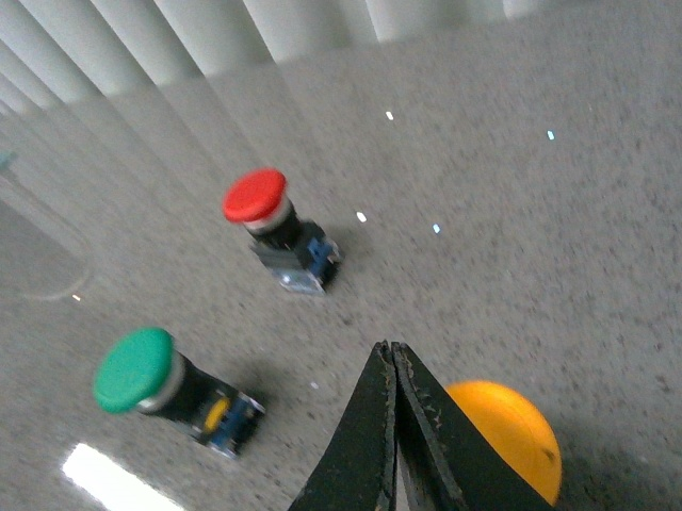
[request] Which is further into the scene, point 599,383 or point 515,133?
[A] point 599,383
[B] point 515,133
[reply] B
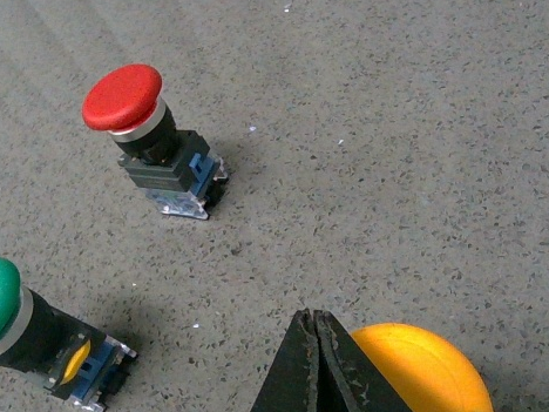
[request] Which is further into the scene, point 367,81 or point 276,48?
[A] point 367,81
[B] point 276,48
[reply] B
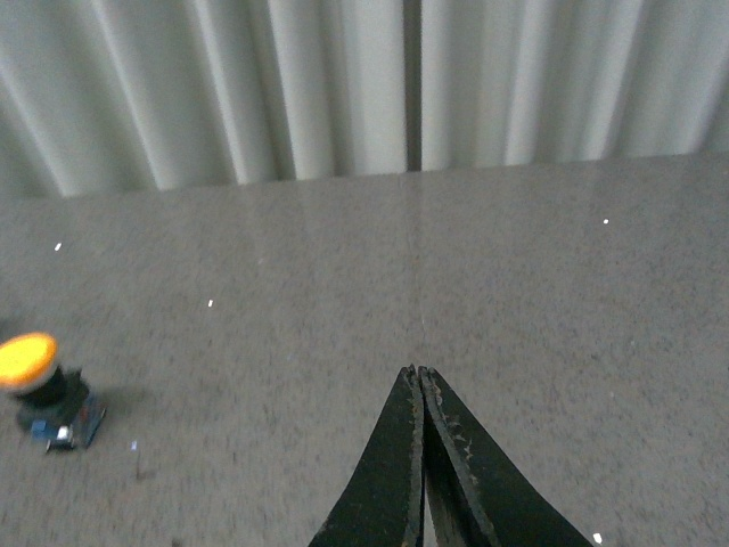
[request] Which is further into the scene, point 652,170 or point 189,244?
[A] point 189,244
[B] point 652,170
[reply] B
